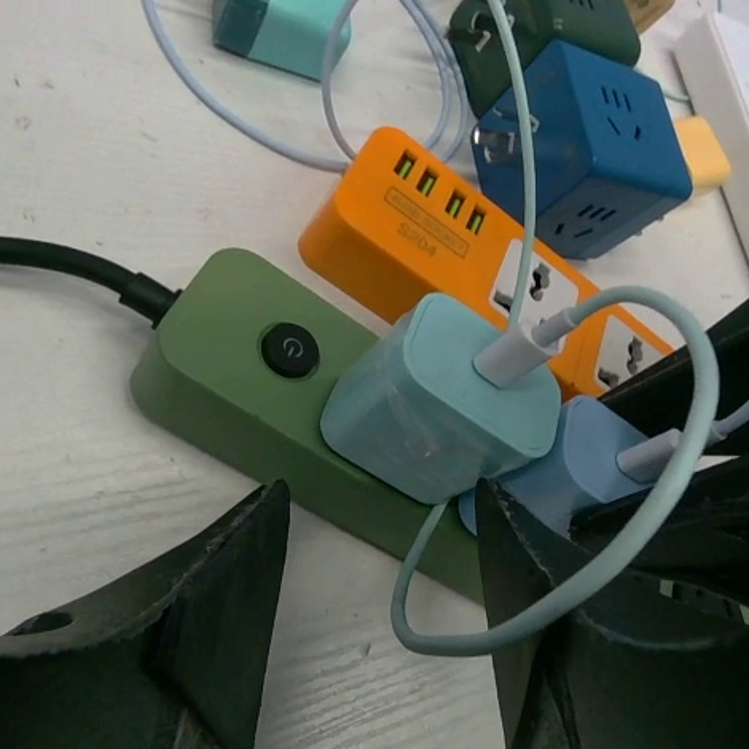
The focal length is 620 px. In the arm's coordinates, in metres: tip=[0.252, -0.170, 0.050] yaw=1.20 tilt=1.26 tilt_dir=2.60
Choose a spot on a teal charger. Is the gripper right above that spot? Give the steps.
Teal charger: at (278, 32)
Where the gripper would land: (345, 506)
Gap right in the picture ≈ -0.032 m
Gap up in the picture ≈ 0.162 m
Picture right, in the arm's axes = (cos(yaw), sin(yaw)) = (cos(1.20), sin(1.20)) = (0.362, 0.932)
Picture up, in the arm's axes = (-sin(yaw), cos(yaw)) = (-0.932, 0.362)
Move = gap right × picture right + gap up × picture up = -0.032 × (0.362, 0.932) + 0.162 × (-0.932, 0.362) = (-0.163, 0.029) m
New position = tip + move = (0.252, -0.170) + (-0.163, 0.029) = (0.089, -0.141) m
Distance to move = √((-0.163)² + 0.029²) = 0.166 m
Lined up (within 0.02 m)? 0.166 ≥ 0.02, so no
